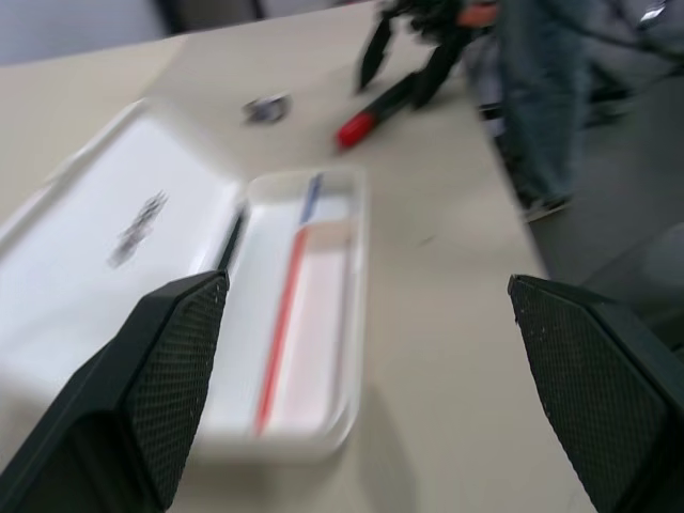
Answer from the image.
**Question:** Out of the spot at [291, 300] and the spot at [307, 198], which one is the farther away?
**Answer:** The spot at [307, 198].

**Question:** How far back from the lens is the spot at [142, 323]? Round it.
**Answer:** Around 0.07 meters.

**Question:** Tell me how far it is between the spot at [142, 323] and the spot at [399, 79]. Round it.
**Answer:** Around 0.39 meters.

